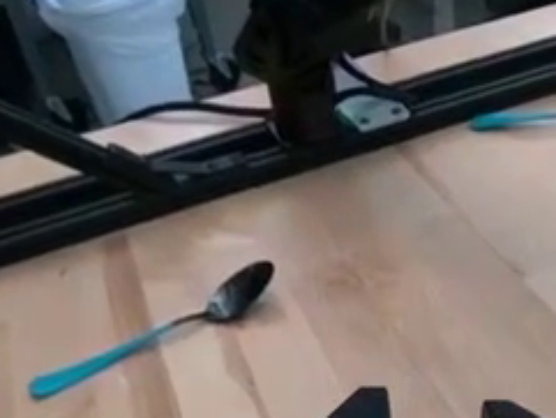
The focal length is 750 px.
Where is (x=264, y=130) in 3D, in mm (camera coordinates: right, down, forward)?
(-9, -67, 672)

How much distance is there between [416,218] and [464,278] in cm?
7.9

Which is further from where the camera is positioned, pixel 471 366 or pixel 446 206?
pixel 446 206

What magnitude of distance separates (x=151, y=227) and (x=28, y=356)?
148mm

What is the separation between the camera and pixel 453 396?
0.411 meters

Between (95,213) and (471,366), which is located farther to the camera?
(95,213)

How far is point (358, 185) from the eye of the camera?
60.8cm

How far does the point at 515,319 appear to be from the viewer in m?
0.450

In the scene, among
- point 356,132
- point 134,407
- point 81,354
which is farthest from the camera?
point 356,132

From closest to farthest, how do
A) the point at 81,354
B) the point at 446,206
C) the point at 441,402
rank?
the point at 441,402 < the point at 81,354 < the point at 446,206

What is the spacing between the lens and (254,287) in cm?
50.5

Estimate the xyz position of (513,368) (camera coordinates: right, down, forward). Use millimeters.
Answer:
(138, 93, 418)

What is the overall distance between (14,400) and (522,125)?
17.88 inches

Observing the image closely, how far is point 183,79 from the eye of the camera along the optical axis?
220.0 cm

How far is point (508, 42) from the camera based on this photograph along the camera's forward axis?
2.530 ft

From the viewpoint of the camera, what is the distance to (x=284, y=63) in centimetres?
57.8

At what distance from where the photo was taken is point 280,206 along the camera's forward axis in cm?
60.6

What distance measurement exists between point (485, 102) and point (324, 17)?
0.214 m

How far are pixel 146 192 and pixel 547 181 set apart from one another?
1.044 ft

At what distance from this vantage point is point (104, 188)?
0.640m

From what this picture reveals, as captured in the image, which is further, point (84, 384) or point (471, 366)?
point (84, 384)

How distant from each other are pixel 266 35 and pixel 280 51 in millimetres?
15

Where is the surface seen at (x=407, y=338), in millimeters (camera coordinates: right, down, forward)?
(81, 81, 455)
